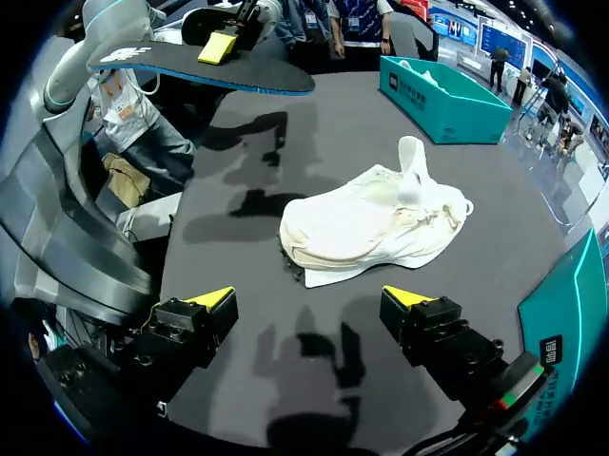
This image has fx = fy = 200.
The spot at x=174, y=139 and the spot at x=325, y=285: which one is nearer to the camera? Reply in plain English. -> The closer one is the spot at x=325, y=285.
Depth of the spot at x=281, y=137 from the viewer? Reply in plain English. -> Roughly 46.5 centimeters from the viewpoint.
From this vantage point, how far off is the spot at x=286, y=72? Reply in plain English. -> Looks like 16.6 centimeters.
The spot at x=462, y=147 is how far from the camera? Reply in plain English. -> That's 38.9 centimeters.
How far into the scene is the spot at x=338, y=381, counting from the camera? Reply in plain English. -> Its depth is about 18.8 centimeters.
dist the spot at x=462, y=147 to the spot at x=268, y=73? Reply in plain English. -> Approximately 50.4 centimeters.
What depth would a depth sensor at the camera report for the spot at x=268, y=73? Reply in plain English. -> Roughly 15.0 centimeters.
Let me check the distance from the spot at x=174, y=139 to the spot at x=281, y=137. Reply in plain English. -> The distance is about 93.2 centimeters.
